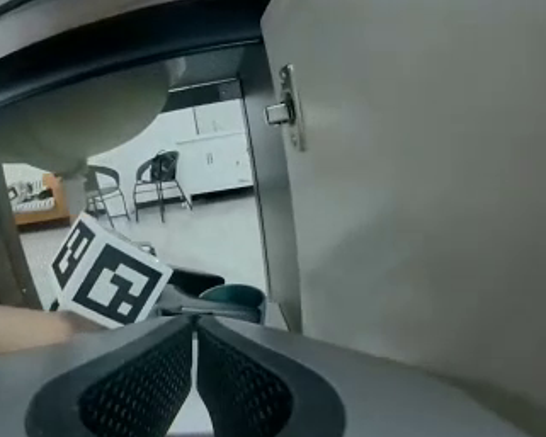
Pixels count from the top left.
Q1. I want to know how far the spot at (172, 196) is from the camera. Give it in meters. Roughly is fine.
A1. 2.77 meters

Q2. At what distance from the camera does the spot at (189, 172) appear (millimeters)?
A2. 2667 millimeters

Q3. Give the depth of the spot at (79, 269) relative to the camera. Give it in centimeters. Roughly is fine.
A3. 15 centimeters

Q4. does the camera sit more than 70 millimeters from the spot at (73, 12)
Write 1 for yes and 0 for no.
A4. 1

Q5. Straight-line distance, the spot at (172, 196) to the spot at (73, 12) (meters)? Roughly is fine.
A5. 2.81 meters

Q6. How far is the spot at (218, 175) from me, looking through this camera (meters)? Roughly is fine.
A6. 2.77 meters

